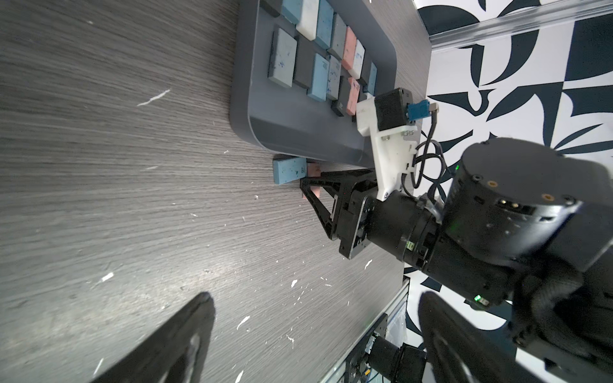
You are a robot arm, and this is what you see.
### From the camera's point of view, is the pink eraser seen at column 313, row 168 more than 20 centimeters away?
yep

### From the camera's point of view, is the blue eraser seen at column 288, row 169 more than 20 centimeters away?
yep

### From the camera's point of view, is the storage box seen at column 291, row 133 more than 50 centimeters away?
nope

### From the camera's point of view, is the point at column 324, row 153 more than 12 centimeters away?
yep

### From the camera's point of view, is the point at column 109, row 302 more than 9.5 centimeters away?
yep

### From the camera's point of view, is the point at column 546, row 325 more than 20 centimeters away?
nope

